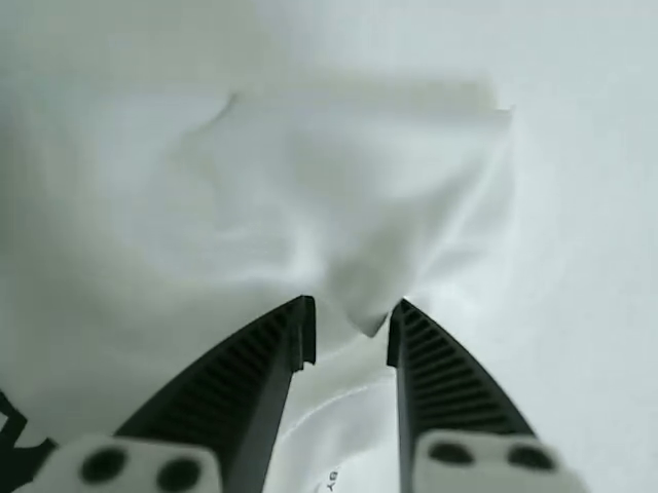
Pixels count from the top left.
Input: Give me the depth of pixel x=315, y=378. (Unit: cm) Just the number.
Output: 14.5
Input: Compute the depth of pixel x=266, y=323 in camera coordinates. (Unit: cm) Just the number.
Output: 12.0
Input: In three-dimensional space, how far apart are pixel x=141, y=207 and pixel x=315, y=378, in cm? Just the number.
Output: 7.2
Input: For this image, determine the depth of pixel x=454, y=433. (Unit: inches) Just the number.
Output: 3.1
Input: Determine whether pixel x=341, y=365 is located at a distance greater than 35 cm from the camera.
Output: no
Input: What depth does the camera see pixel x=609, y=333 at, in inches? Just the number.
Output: 5.9
